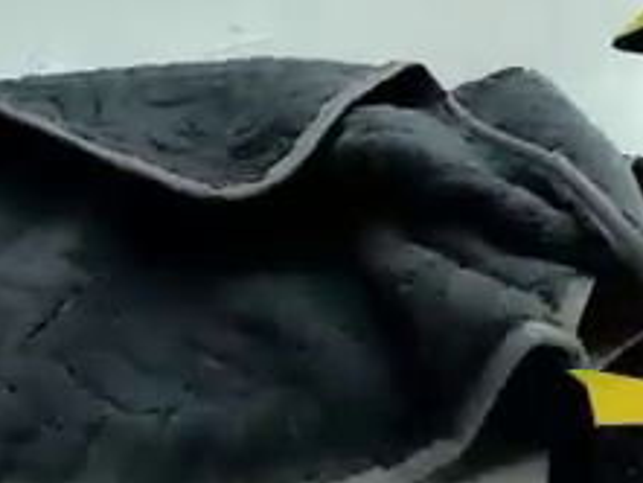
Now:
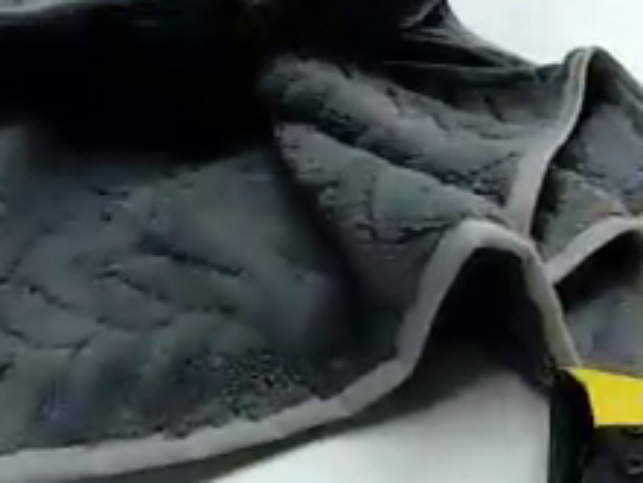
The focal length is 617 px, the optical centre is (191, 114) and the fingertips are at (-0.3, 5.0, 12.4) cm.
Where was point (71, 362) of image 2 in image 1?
[159, 427]
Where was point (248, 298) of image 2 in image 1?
[322, 376]
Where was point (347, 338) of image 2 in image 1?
[410, 417]
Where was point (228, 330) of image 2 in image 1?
[303, 404]
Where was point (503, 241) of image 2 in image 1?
[556, 340]
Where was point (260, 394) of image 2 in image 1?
[329, 462]
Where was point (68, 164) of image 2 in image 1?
[145, 239]
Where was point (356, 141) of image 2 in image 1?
[428, 243]
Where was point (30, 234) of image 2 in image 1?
[118, 306]
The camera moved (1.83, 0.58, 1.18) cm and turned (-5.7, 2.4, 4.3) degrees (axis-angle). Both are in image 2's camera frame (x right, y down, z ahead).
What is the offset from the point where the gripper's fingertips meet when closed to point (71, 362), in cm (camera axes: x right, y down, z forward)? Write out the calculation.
Same point in image 1: (159, 427)
Lens distortion: too large to triangulate
Depth ≈ 13.3 cm
Right of the camera ≈ -2.8 cm
Down from the camera ≈ 5.8 cm
From the fingertips = (right, down, depth) − fingertips = (-2.8, 5.8, 13.3) − (-0.3, 5.0, 12.4) = (-2.5, 0.8, 0.9) cm
Between the fingers? maybe
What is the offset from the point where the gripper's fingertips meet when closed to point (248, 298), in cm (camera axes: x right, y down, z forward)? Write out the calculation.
Same point in image 1: (322, 376)
Lens distortion: too large to triangulate
Depth ≈ 15.2 cm
Right of the camera ≈ 1.4 cm
Down from the camera ≈ 4.7 cm
From the fingertips = (right, down, depth) − fingertips = (1.4, 4.7, 15.2) − (-0.3, 5.0, 12.4) = (1.7, -0.3, 2.8) cm
Between the fingers? no
